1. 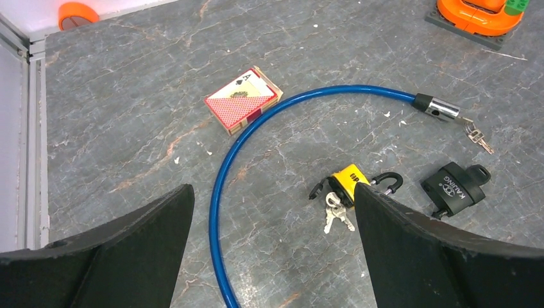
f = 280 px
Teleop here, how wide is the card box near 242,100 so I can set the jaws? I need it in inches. 2.7 in
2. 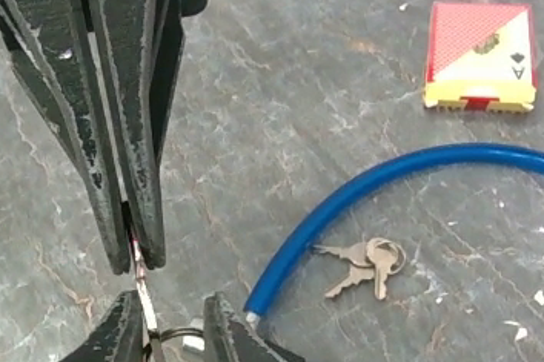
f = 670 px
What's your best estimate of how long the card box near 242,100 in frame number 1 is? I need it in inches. 3.8 in
